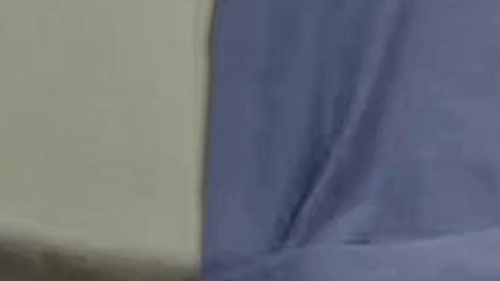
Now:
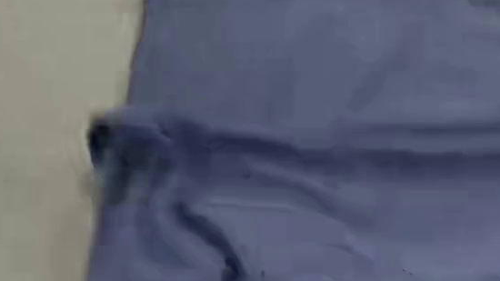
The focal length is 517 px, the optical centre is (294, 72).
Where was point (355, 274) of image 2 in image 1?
[450, 64]
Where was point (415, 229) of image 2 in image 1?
[495, 38]
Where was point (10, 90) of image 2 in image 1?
out of view
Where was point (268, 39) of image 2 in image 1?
out of view
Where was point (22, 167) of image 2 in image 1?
out of view
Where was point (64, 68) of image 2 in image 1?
out of view
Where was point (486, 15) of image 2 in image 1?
out of view
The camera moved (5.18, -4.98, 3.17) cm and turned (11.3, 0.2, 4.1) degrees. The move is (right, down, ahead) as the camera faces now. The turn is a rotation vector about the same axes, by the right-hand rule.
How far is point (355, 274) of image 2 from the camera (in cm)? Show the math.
Match in image 1: (450, 64)
Lens distortion: too large to triangulate
Estimated depth: about 21.9 cm
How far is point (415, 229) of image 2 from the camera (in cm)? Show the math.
Match in image 1: (495, 38)
Lens distortion: too large to triangulate
Estimated depth: about 24.1 cm
